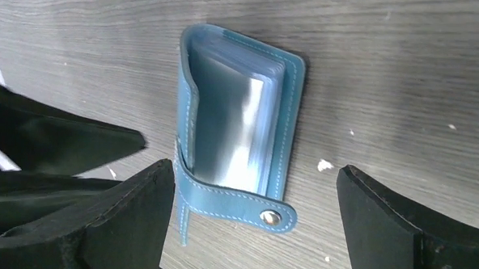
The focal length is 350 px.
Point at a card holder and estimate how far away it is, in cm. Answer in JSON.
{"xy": [241, 130], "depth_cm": 19.4}
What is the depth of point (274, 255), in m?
0.245
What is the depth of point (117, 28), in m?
0.279
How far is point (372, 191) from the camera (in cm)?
10.7
